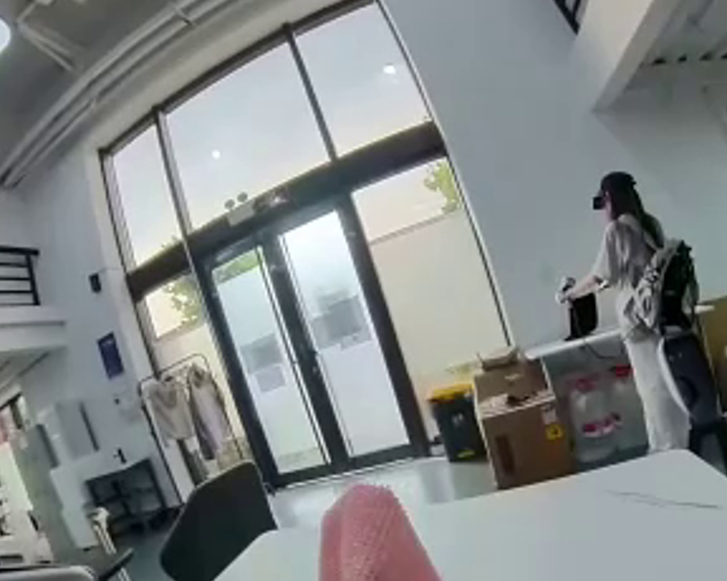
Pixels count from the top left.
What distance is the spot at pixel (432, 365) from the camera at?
The spot at pixel (432, 365) sits about 298.4 cm away.
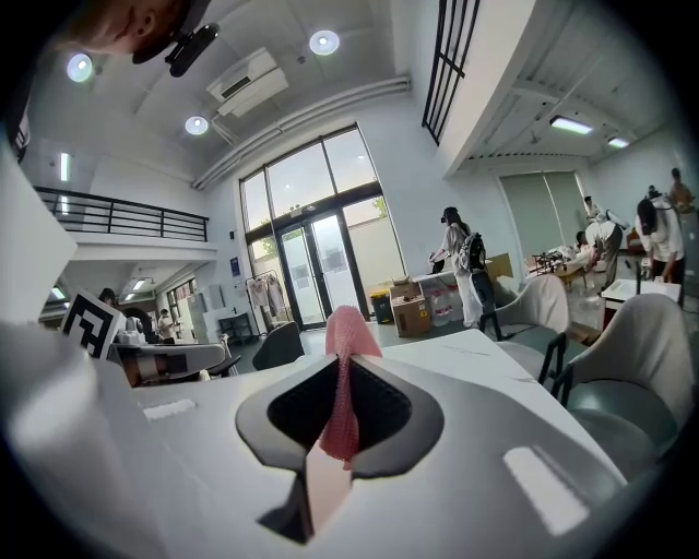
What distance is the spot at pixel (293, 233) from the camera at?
The spot at pixel (293, 233) sits about 343.4 cm away.
